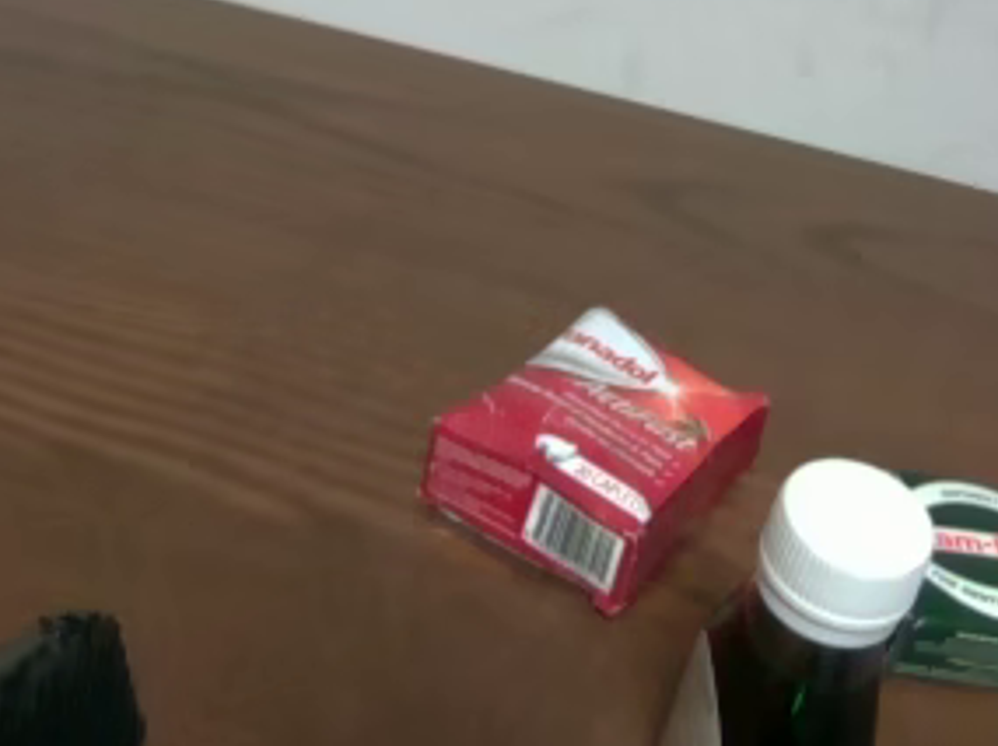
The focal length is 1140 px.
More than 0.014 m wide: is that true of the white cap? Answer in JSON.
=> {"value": true}
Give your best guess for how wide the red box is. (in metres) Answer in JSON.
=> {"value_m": 0.071}
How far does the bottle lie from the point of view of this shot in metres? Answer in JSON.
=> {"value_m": 0.214}
